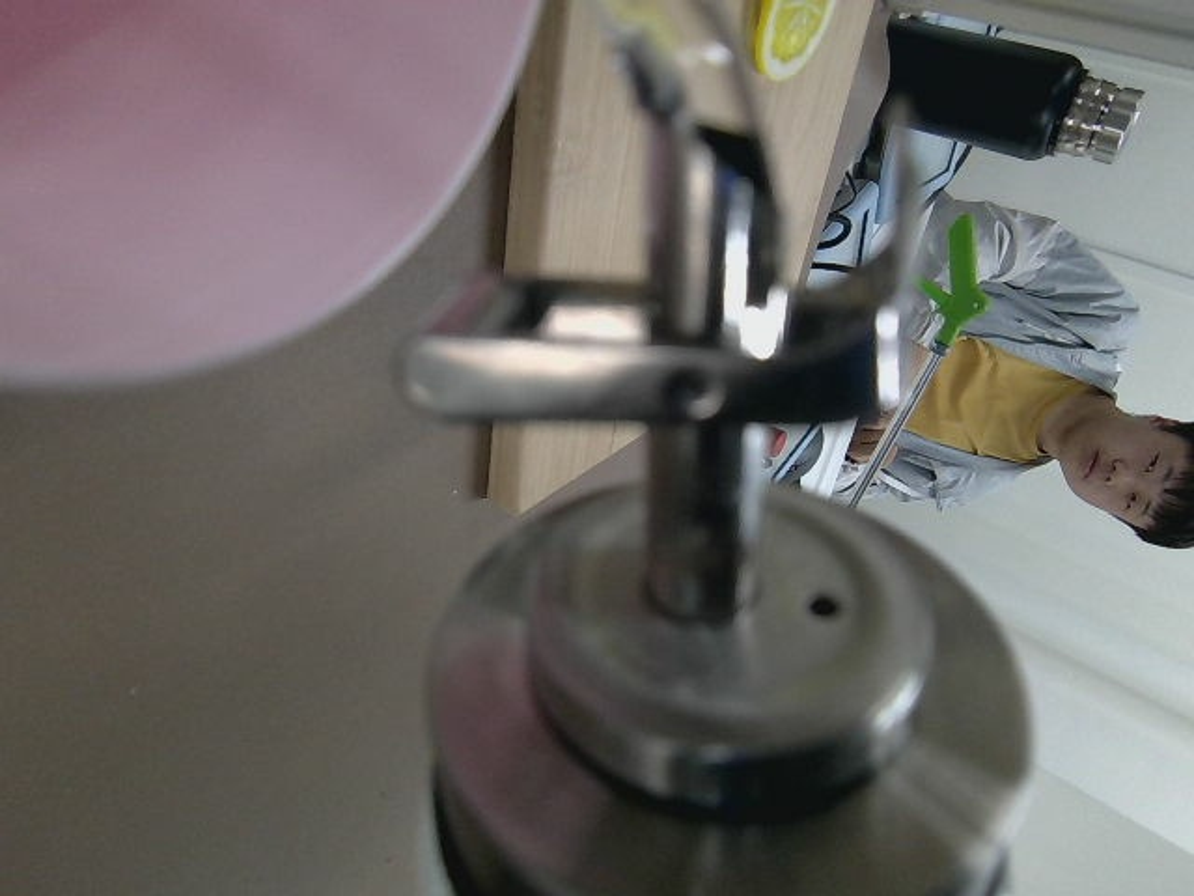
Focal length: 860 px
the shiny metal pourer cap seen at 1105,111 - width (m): 0.039
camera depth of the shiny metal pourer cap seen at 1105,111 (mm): 566
